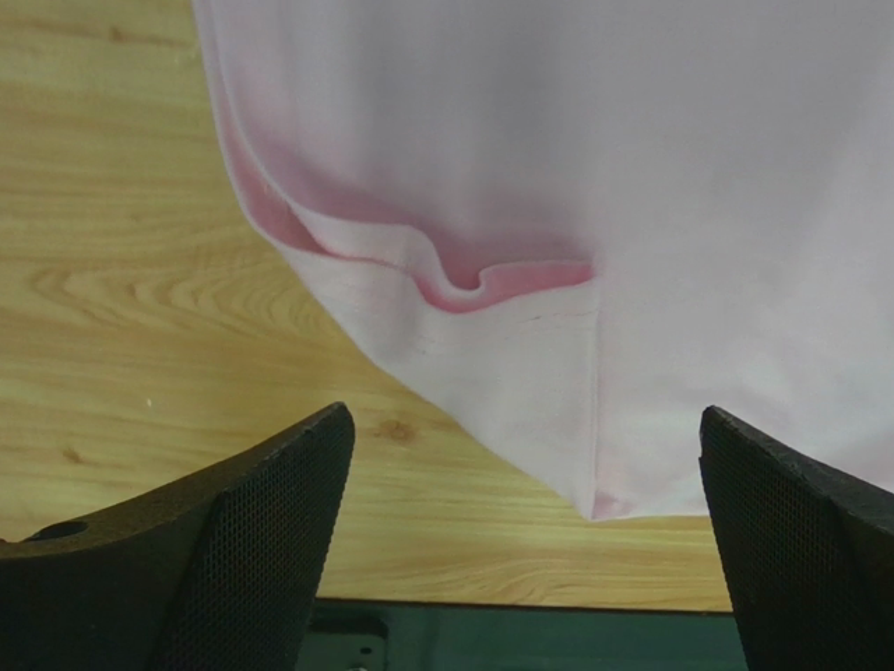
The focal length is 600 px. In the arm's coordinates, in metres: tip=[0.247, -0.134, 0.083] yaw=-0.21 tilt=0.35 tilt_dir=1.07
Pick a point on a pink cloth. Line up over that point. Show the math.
Pink cloth: at (633, 210)
Spot straight below the gripper: (504, 281)
Offset right in the picture: about 0.044 m
Offset up in the picture: about 0.026 m
Picture right, in the arm's axes = (cos(yaw), sin(yaw)) = (cos(-0.21), sin(-0.21)) = (0.978, -0.208)
Picture up, in the arm's axes = (-sin(yaw), cos(yaw)) = (0.208, 0.978)
Move = offset right * picture right + offset up * picture up = 0.044 * (0.978, -0.208) + 0.026 * (0.208, 0.978) = (0.048, 0.016) m
Goal = tip + move = (0.247, -0.134) + (0.048, 0.016) = (0.295, -0.118) m
Length of the move = sqrt(0.048^2 + 0.016^2) = 0.051 m
Lined up before the move (within 0.02 m)? 0.051 >= 0.02, so no
